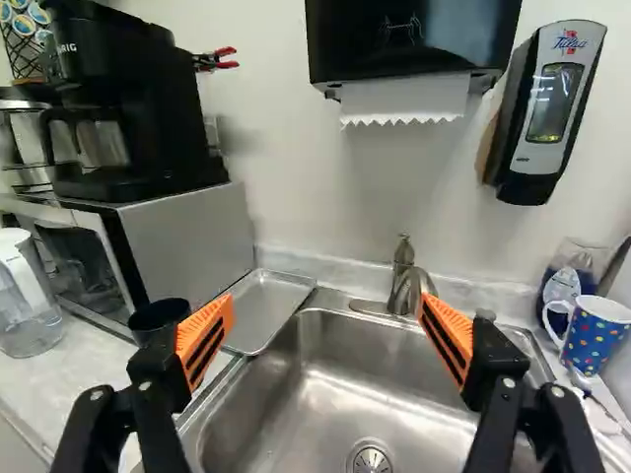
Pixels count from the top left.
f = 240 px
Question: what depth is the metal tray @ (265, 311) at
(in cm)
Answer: Its depth is about 65.4 cm.

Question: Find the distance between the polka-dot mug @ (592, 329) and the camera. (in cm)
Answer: About 42.5 cm from the camera.

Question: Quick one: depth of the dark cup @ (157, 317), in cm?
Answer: Its depth is about 42.2 cm.

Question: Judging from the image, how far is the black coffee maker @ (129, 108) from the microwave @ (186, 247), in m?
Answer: Somewhere around 0.308 m.

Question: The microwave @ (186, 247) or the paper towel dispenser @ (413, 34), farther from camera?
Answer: I'd go with the microwave.

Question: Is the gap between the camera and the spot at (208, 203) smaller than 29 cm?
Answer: No.

